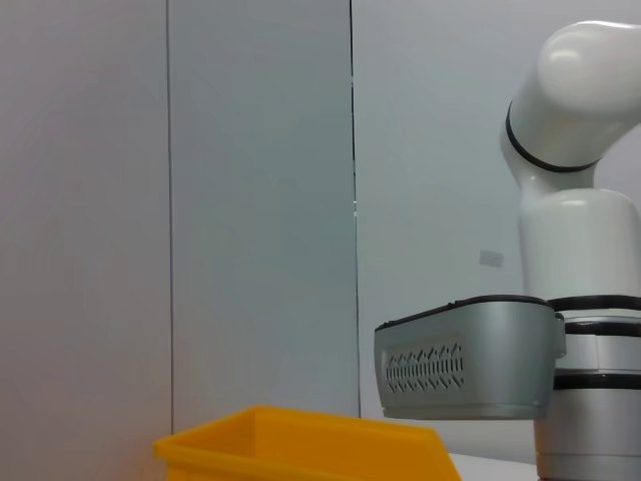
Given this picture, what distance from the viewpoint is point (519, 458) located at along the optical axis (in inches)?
32.26

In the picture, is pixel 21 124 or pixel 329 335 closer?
pixel 21 124

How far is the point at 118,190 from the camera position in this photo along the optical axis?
513 mm

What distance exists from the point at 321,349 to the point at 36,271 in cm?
44.7

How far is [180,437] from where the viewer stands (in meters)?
0.504

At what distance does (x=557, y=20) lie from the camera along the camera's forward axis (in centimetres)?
81.6

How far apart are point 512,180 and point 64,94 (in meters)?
0.587

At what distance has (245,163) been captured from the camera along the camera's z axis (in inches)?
26.65

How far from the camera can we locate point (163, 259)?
0.557 metres

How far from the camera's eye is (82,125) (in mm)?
484

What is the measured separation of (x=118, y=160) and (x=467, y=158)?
51.4 centimetres

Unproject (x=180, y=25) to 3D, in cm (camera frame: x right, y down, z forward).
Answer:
(-12.7, -20.9, 58.9)

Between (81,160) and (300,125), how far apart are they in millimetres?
358

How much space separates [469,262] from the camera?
85.6cm

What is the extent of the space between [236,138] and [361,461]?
0.353 metres

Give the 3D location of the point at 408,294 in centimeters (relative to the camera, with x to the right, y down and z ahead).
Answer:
(13.8, 7.5, 89.2)

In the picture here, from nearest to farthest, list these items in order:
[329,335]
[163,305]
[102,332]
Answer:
[102,332] → [163,305] → [329,335]

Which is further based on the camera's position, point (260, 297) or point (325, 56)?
point (325, 56)

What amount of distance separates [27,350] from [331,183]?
503mm

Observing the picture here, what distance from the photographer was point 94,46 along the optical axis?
1.629 feet

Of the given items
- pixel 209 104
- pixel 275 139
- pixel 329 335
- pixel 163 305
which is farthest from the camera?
pixel 329 335

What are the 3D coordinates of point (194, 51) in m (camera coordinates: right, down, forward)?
(-0.118, -0.189, 0.606)

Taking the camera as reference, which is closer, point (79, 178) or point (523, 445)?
point (79, 178)
